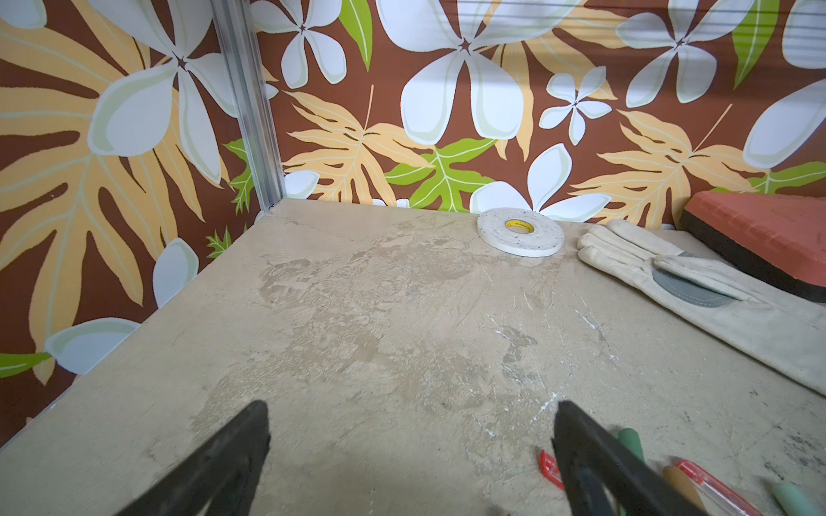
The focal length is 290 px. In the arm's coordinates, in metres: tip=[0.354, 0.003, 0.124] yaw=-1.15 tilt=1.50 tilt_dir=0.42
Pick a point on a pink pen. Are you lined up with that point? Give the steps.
Pink pen: pixel (712, 488)
Going straight down, the gripper lands: below the image
Gap right in the image: about 0.192 m
Gap up in the image: about 0.028 m
Image right, in the arm's axes = (cos(yaw), sin(yaw)) = (cos(-1.15), sin(-1.15)) = (0.408, -0.913)
Image up, in the arm's axes = (-sin(yaw), cos(yaw)) = (0.913, 0.408)
Move = gap right * image right + gap up * image up = 0.192 * (0.408, -0.913) + 0.028 * (0.913, 0.408) = (0.104, -0.164) m
New position = tip + move = (0.354, 0.003) + (0.104, -0.164) = (0.458, -0.161) m
Length of the move = sqrt(0.104^2 + (-0.164)^2) = 0.194 m
Lined up (within 0.02 m)? 0.194 >= 0.02, so no
